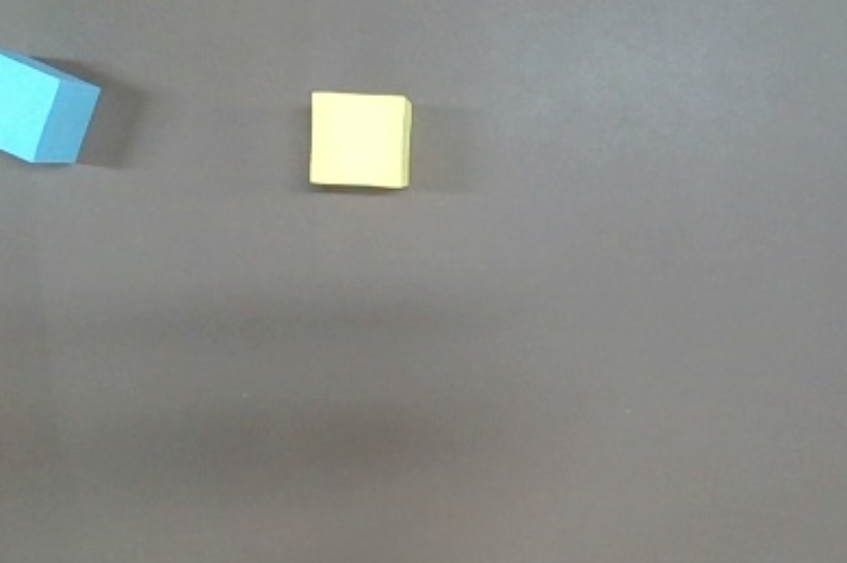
Suppose the yellow block near (358,128) stays put and the blue block near (24,107) is blown toward it. Would the blue block near (24,107) drift to the right in the photo?
yes
From the camera's view, the blue block near (24,107) is on which side of the yellow block near (358,128): right or left?
left
